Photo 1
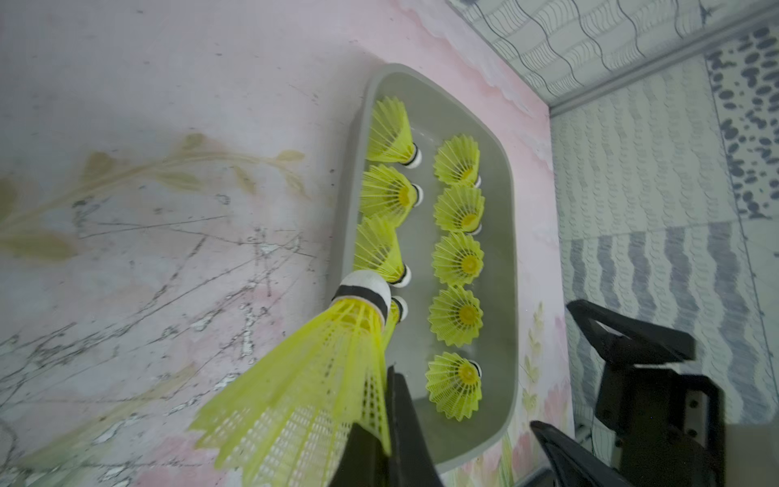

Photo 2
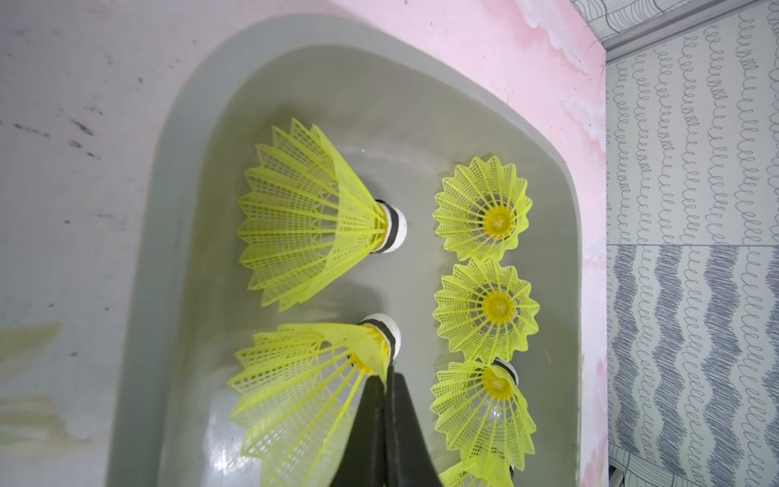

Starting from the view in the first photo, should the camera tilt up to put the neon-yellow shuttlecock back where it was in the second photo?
no

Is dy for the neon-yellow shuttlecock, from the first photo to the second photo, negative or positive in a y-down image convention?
negative

